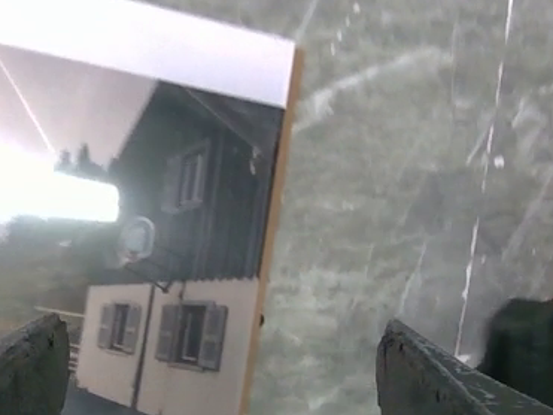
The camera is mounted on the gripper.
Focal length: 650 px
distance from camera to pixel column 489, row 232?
401 mm
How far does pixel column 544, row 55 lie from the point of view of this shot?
422 mm
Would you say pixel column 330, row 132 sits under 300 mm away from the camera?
nope
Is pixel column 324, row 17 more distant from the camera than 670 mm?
nope
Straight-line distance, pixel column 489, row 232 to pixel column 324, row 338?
125 mm
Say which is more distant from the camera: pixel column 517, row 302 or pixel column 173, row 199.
pixel column 173, row 199
